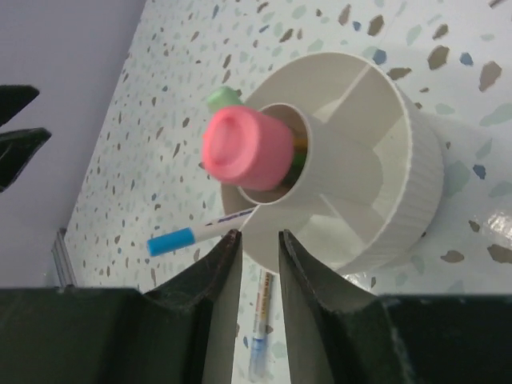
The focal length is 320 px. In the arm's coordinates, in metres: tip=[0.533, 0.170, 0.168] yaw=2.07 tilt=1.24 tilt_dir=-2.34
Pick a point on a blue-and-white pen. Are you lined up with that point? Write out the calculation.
Blue-and-white pen: pixel (184, 238)
Going straight down, the gripper lands at: (377, 252)
Offset right in the image ≈ -0.082 m
Offset up in the image ≈ 0.007 m
Image right, in the arm's axes = (cos(yaw), sin(yaw)) = (cos(2.07), sin(2.07)) = (-0.479, 0.878)
Image up, in the arm's axes = (-sin(yaw), cos(yaw)) = (-0.878, -0.479)
Move = offset right × image right + offset up × image up = -0.082 × (-0.479, 0.878) + 0.007 × (-0.878, -0.479) = (0.033, -0.075) m
Goal = tip + move = (0.533, 0.170) + (0.033, -0.075) = (0.566, 0.095) m
Distance to move = √(0.033² + (-0.075)²) = 0.082 m
Lined up (within 0.02 m)? 0.082 ≥ 0.02, so no
